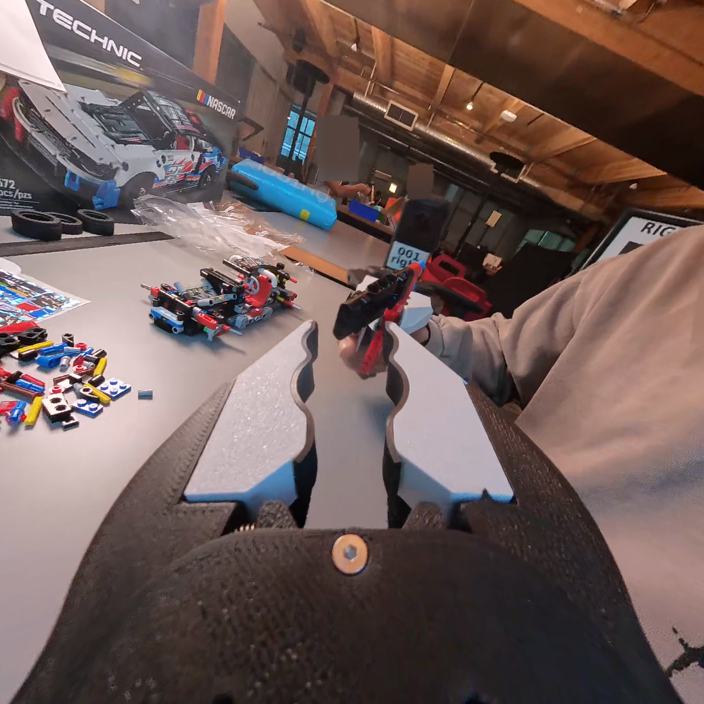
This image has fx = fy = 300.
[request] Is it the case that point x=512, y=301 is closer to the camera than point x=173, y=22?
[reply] no
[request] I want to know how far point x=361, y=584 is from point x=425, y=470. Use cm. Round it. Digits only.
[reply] 3
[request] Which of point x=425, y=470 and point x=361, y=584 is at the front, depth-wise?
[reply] point x=361, y=584
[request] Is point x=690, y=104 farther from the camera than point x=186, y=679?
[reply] yes
